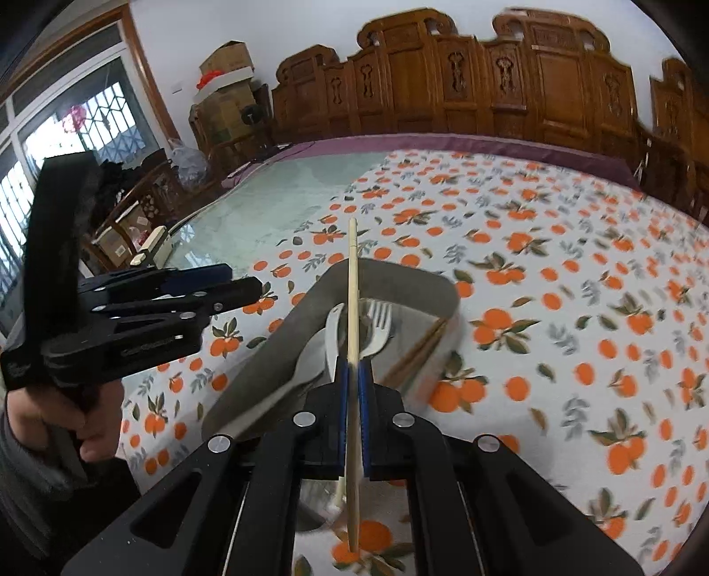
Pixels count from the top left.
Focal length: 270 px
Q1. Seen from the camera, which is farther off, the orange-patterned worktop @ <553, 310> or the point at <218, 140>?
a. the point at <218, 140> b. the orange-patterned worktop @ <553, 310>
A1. a

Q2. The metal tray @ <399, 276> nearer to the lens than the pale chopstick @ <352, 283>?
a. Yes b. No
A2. b

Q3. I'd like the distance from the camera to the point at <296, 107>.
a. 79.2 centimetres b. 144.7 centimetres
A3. b

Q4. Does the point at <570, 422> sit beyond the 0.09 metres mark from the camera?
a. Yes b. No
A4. a

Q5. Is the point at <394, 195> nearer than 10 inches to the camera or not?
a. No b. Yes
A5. a

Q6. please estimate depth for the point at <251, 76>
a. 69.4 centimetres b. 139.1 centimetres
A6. b

